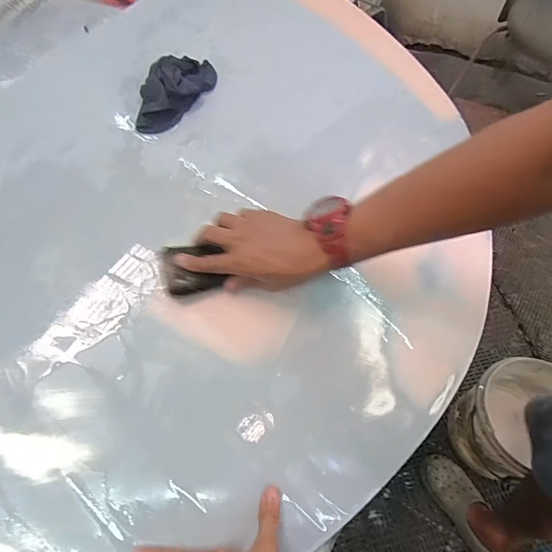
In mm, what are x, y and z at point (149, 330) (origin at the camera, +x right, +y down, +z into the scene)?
(-156, 68, 461)

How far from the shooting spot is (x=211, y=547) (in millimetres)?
407

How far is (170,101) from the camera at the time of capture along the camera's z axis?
1.881 ft

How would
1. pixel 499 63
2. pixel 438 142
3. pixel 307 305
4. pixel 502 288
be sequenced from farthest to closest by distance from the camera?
1. pixel 499 63
2. pixel 502 288
3. pixel 438 142
4. pixel 307 305

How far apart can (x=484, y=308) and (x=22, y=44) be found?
859 millimetres

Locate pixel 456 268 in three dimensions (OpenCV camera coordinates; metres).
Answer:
(0.280, -0.012, 0.580)

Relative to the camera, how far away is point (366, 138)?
67.4 centimetres

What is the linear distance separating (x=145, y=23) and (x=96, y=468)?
730 mm

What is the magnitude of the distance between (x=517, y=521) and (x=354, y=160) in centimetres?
106.7

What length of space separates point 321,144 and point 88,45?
0.435 meters

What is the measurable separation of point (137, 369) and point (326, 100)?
1.806 feet

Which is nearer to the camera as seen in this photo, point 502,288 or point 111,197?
point 111,197

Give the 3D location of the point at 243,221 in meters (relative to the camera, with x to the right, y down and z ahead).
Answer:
(-0.039, -0.066, 0.451)

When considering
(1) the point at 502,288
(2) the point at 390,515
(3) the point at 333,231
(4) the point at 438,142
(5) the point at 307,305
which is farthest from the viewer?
(1) the point at 502,288

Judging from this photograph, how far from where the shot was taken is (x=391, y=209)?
36.2cm

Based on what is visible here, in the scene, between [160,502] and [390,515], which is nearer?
[160,502]

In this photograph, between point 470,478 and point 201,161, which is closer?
point 201,161

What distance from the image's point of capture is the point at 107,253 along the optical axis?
485 mm

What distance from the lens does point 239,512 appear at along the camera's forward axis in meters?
0.424

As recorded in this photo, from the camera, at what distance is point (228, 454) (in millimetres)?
440

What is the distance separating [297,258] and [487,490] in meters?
1.077

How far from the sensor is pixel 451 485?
1072mm

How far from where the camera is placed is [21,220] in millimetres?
485
